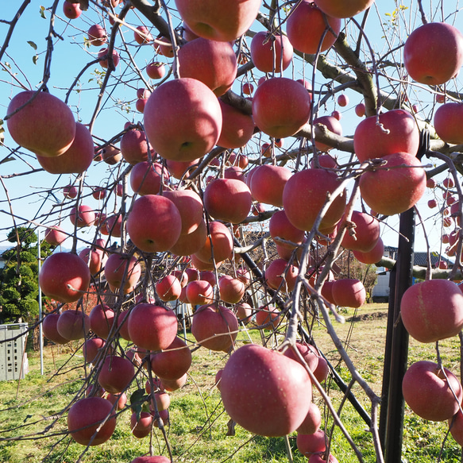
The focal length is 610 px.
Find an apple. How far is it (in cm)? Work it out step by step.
Position in the image: (265, 391)
Edges: (229, 358), (301, 423)
Size in the image = √((301 - 229)² + (423 - 358)²) = 97 px
Physical size ≈ 9.0 cm
Distance from the camera = focal length × physical size / size in the image = 610 × 9.0 / 97 = 56.6 cm
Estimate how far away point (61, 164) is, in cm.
80.6
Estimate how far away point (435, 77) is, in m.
0.839
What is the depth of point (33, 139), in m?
0.730
